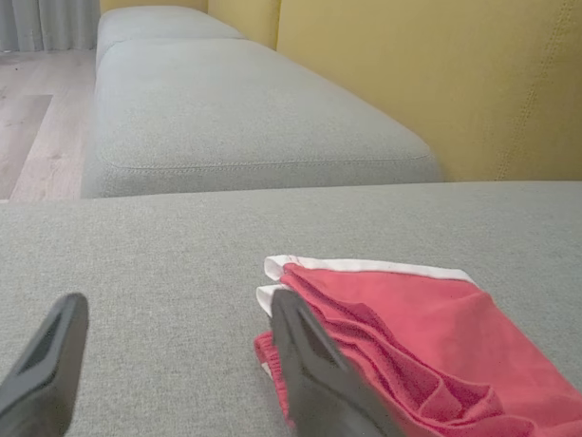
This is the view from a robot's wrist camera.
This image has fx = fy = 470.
the depth at the spot at [79, 48]? Measure in centimetres. Number only.
Answer:
337.8
I want to know how far the spot at [75, 159] is from the camera. Measure in centimetres. Number only.
Answer:
150.1
If you stretched a string from the spot at [233, 161] straight to the spot at [358, 94], how long would it be? Measure in centimetres. Number only.
Answer:
54.4
